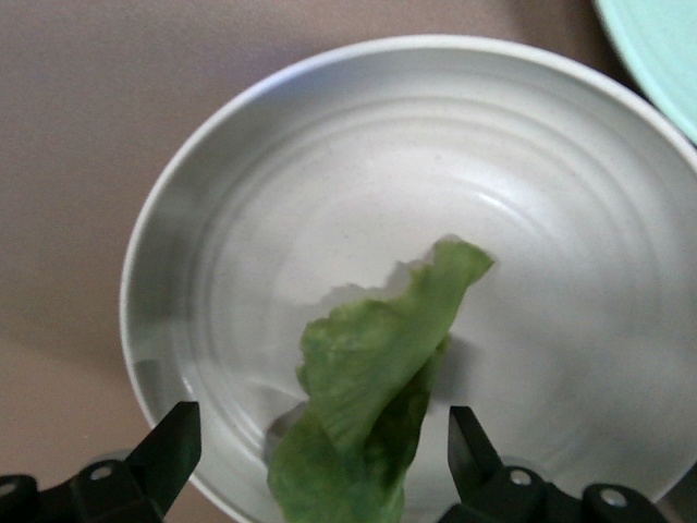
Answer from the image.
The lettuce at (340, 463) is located 30 mm from the end effector's fingertips.
